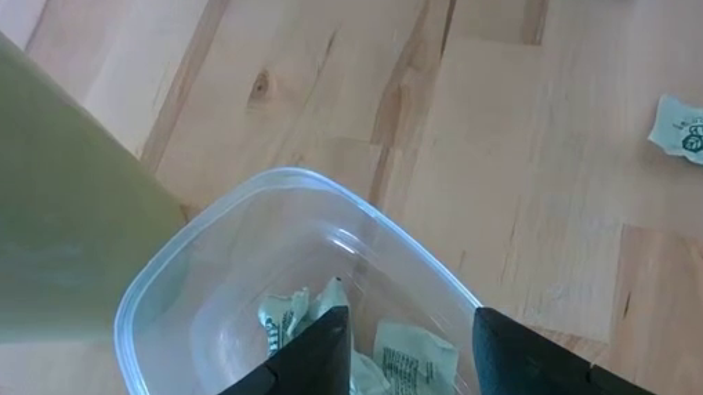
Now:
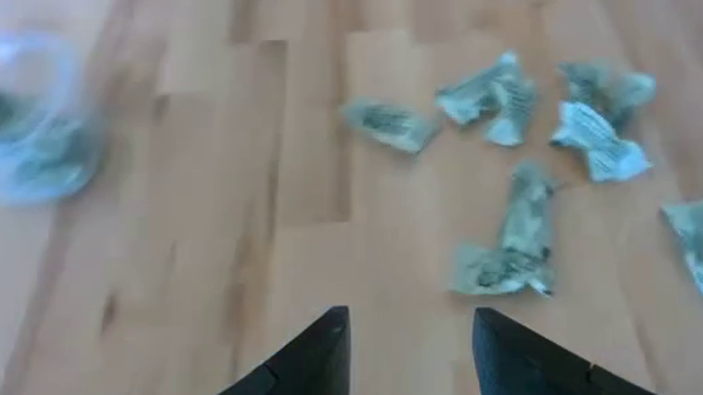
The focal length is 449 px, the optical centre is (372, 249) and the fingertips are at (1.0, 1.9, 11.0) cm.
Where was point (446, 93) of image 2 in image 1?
out of view
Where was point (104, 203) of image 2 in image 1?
out of view
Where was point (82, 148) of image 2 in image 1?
out of view
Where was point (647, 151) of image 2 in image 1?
out of view
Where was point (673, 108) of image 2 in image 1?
out of view
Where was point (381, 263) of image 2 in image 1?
[567, 100]
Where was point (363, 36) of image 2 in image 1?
out of view
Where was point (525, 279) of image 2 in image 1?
out of view
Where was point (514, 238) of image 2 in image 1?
out of view
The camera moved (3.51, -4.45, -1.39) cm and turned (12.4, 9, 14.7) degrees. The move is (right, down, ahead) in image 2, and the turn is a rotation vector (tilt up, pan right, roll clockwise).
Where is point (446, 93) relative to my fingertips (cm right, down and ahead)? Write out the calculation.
Same point in image 1: out of view, so can't triangulate
Estimated depth ≈ 26.8 cm
Right of the camera = (x - centre x) · depth / focal length = (446 - 372) · 26.8 / 449 = 4.4 cm
Down from the camera = (y - centre y) · depth / focal length = (93 - 249) · 26.8 / 449 = -9.3 cm
From the fingertips = (right, down, depth) - fingertips = (4.4, -9.3, 26.8) - (1.0, 1.9, 11.0) = (3.4, -11.2, 15.8) cm
Between the fingers? no
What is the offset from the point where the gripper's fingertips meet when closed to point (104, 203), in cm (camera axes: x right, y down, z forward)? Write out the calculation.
Same point in image 1: out of view, so can't triangulate
Estimated depth ≈ 26.2 cm
Right of the camera ≈ -15.8 cm
Down from the camera ≈ -2.7 cm
From the fingertips = (right, down, depth) - fingertips = (-15.8, -2.7, 26.2) - (1.0, 1.9, 11.0) = (-16.8, -4.6, 15.2) cm
Between the fingers? no
